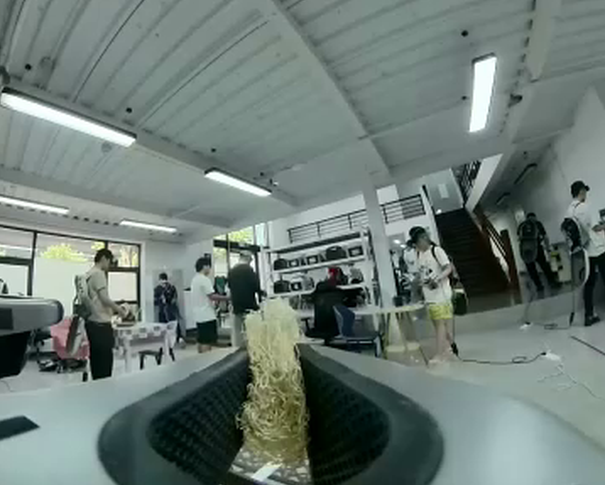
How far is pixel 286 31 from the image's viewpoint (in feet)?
4.426

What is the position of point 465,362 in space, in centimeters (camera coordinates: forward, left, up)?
(238.5, -172.8, -128.1)

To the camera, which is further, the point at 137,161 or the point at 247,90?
the point at 137,161

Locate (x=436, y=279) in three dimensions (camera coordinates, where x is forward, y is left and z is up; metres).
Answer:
(2.581, -1.427, -0.407)

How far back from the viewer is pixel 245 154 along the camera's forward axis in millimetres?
3096

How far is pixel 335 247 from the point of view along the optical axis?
13.436 ft

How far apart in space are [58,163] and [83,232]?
250.6 centimetres

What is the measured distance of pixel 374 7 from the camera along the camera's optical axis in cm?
135.0

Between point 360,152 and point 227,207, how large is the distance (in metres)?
2.653

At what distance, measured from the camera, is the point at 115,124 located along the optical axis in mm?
1972

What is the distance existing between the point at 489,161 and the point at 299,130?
3693mm

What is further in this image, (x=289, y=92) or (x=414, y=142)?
(x=414, y=142)

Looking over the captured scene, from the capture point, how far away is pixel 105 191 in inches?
128.00

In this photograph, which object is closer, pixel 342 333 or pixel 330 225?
pixel 342 333

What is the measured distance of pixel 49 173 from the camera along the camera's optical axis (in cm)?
241.6

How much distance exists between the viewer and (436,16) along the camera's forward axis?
141.0 cm

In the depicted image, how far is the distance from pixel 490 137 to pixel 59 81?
5290 millimetres
